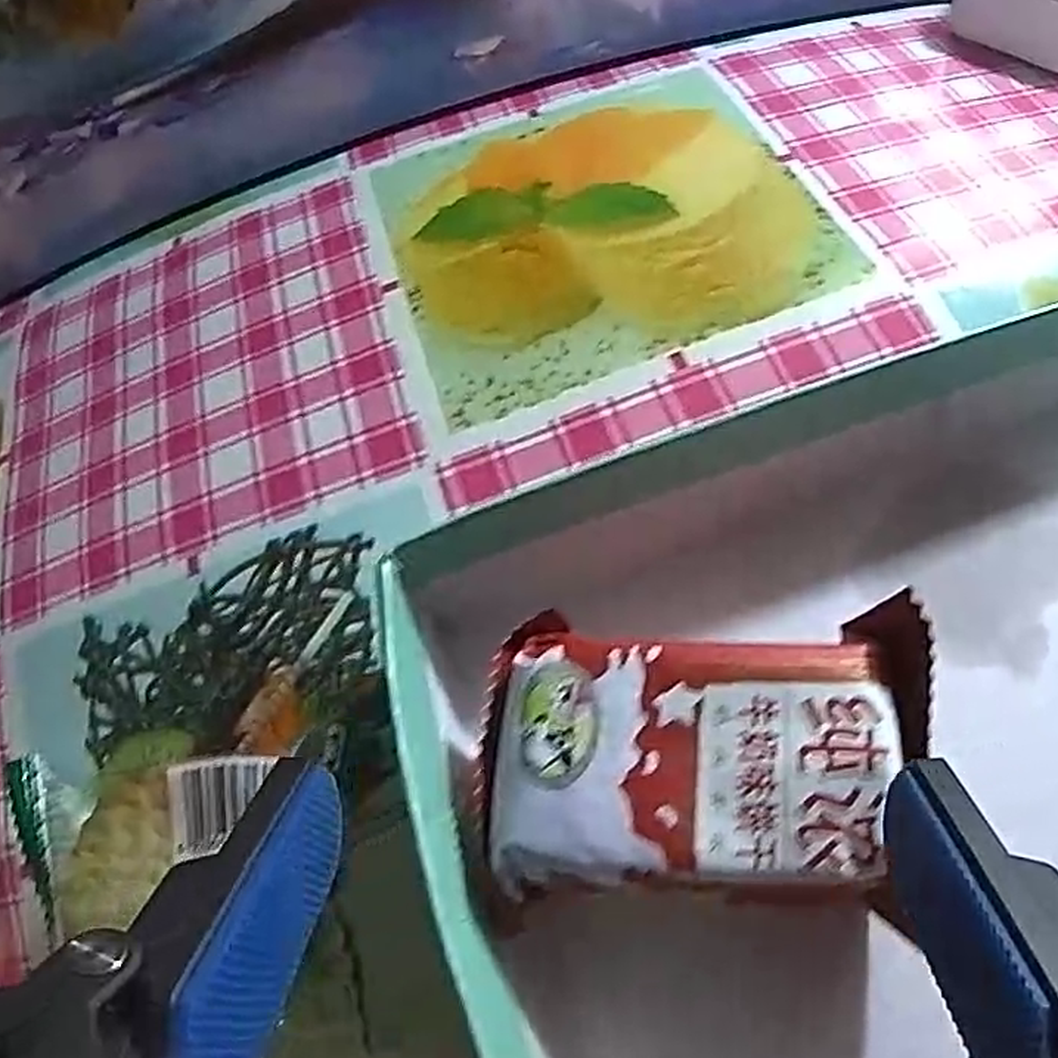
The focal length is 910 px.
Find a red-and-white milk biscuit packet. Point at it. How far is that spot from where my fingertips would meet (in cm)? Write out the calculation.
Where the fingertips would meet: at (604, 773), depth ≈ 13.1 cm
Red-and-white milk biscuit packet: at (679, 763), depth ≈ 13.6 cm
Forward = object depth - fingertip depth = 13.6 - 13.1 = 0.5 cm
Right of the fingertips ≈ 1.2 cm
Down from the fingertips ≈ 0.0 cm
Distance = √(forward² + right² + down²) = √(0.5² + 1.2² + 0.0²) = 1.3 cm
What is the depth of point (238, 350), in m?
0.230
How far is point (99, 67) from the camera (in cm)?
22.4
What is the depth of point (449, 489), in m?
0.199
